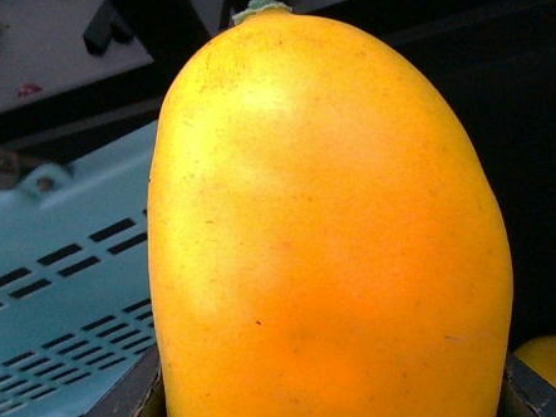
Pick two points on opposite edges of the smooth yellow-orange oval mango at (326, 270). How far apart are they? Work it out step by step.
Real size ~ 5.7 cm
Opposite edges: (149, 270), (511, 270)
Apparent size = 511 - 149 = 362 px
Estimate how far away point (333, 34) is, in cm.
7.5
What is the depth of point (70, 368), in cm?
33.4
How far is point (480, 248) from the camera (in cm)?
7.2
